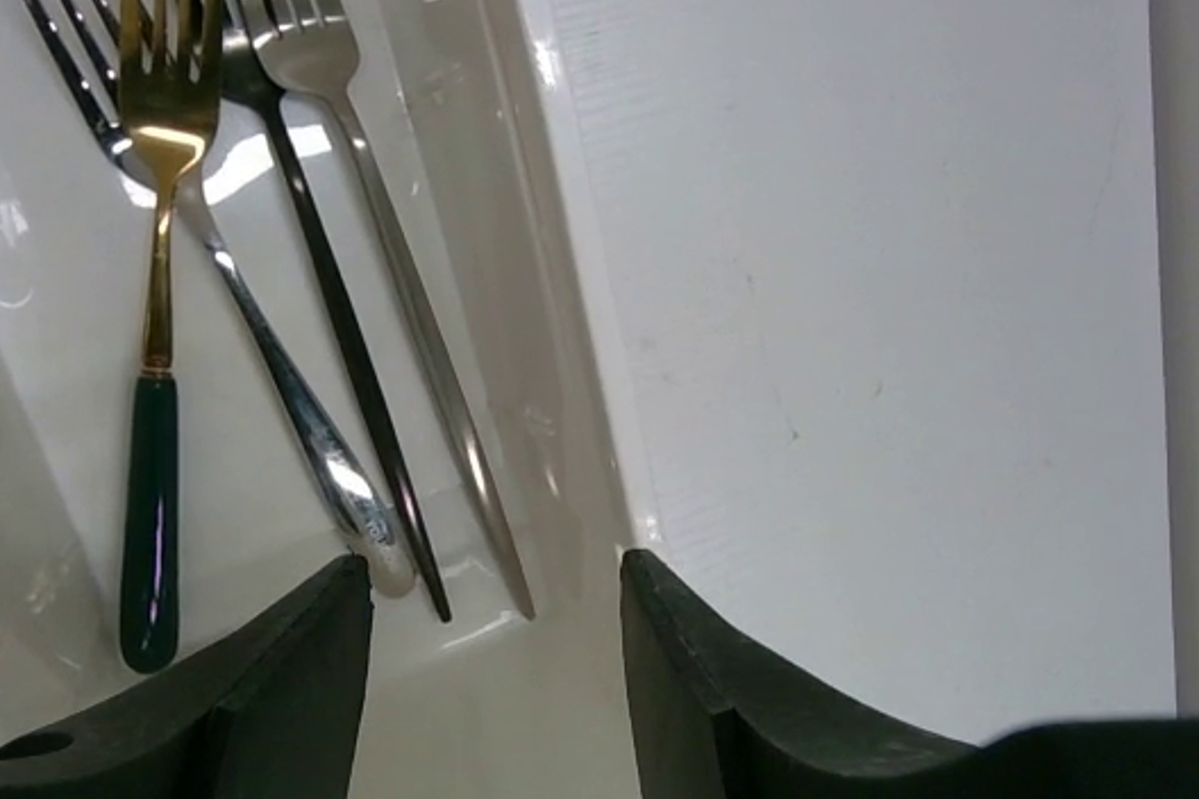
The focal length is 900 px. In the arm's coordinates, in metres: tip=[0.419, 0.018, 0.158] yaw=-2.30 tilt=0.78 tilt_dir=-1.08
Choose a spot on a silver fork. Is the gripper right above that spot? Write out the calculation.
Silver fork: at (364, 518)
Going straight down, the gripper lands at: (381, 465)
Gap right in the image ≈ -0.005 m
Gap up in the image ≈ -0.015 m
Image right, in the arm's axes = (cos(yaw), sin(yaw)) = (cos(-2.30), sin(-2.30)) = (-0.666, -0.746)
Image up, in the arm's axes = (-sin(yaw), cos(yaw)) = (0.746, -0.666)
Move = gap right * image right + gap up * image up = -0.005 * (-0.666, -0.746) + (-0.015) * (0.746, -0.666) = (-0.008, 0.014) m
New position = tip + move = (0.419, 0.018) + (-0.008, 0.014) = (0.411, 0.032) m
Length of the move = sqrt((-0.008)^2 + 0.014^2) = 0.016 m
Lined up (within 0.02 m)? 0.016 < 0.02, so yes
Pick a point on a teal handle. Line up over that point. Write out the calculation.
Teal handle: at (151, 518)
Going straight down, the gripper lands at: (381, 465)
Gap right in the image ≈ -0.063 m
Gap up in the image ≈ -0.009 m
Image right, in the arm's axes = (cos(yaw), sin(yaw)) = (cos(-2.30), sin(-2.30)) = (-0.666, -0.746)
Image up, in the arm's axes = (-sin(yaw), cos(yaw)) = (0.746, -0.666)
Move = gap right * image right + gap up * image up = -0.063 * (-0.666, -0.746) + (-0.009) * (0.746, -0.666) = (0.035, 0.053) m
New position = tip + move = (0.419, 0.018) + (0.035, 0.053) = (0.454, 0.071) m
Length of the move = sqrt(0.035^2 + 0.053^2) = 0.064 m
Lined up before the move (within 0.02 m)? 0.064 >= 0.02, so no
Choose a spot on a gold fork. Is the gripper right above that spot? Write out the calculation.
Gold fork: at (166, 85)
Going straight down, the gripper lands at: (381, 465)
Gap right in the image ≈ -0.051 m
Gap up in the image ≈ 0.101 m
Image right, in the arm's axes = (cos(yaw), sin(yaw)) = (cos(-2.30), sin(-2.30)) = (-0.666, -0.746)
Image up, in the arm's axes = (-sin(yaw), cos(yaw)) = (0.746, -0.666)
Move = gap right * image right + gap up * image up = -0.051 * (-0.666, -0.746) + 0.101 * (0.746, -0.666) = (0.109, -0.029) m
New position = tip + move = (0.419, 0.018) + (0.109, -0.029) = (0.528, -0.011) m
Length of the move = sqrt(0.109^2 + (-0.029)^2) = 0.113 m
Lined up (within 0.02 m)? 0.113 >= 0.02, so no
